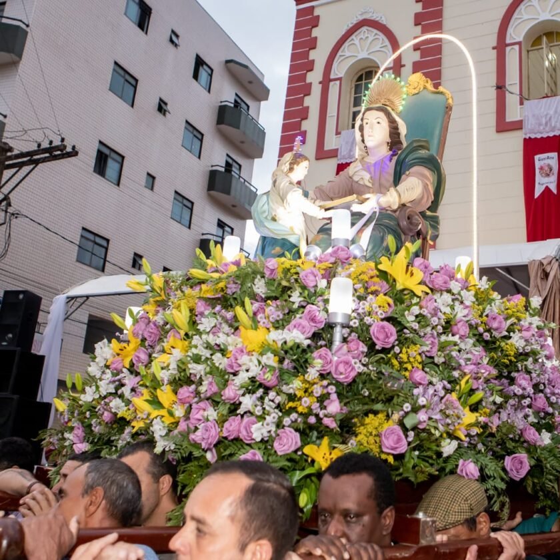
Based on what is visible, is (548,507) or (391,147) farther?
(391,147)

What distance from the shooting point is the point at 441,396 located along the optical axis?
2838 millimetres

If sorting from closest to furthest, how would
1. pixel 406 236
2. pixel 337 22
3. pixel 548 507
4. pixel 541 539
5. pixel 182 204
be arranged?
1. pixel 541 539
2. pixel 548 507
3. pixel 406 236
4. pixel 337 22
5. pixel 182 204

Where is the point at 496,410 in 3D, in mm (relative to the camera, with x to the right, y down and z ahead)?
(1008, 607, 3258)

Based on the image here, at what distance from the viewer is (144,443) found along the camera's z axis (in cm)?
298

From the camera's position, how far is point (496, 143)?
10398 mm

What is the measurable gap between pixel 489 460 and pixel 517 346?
669 mm

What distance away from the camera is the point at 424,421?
266 cm

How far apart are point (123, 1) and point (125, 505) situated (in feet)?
58.5

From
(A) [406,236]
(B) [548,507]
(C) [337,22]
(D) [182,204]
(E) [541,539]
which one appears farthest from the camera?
(D) [182,204]

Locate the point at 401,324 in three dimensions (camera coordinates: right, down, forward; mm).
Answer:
(513, 187, 2947)

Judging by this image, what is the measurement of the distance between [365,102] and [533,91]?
610cm

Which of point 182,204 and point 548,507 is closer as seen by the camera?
point 548,507

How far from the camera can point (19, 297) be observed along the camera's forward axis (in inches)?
346

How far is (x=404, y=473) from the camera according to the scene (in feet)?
8.77

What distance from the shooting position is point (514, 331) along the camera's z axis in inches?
135

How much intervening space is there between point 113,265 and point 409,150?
43.3ft

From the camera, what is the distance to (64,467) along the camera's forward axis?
3.30 m

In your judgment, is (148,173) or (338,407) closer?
(338,407)

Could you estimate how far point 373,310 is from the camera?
9.45 ft

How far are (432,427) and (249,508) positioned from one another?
4.60ft

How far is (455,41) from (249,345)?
14.8ft

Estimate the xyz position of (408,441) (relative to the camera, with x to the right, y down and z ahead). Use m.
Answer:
(0.50, 0.62, 2.70)
